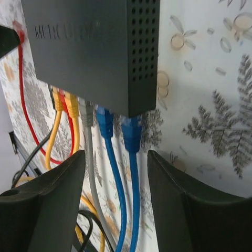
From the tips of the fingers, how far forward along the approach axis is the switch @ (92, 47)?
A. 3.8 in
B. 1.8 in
B
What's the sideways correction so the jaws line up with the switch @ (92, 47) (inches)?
left: 0.6 in
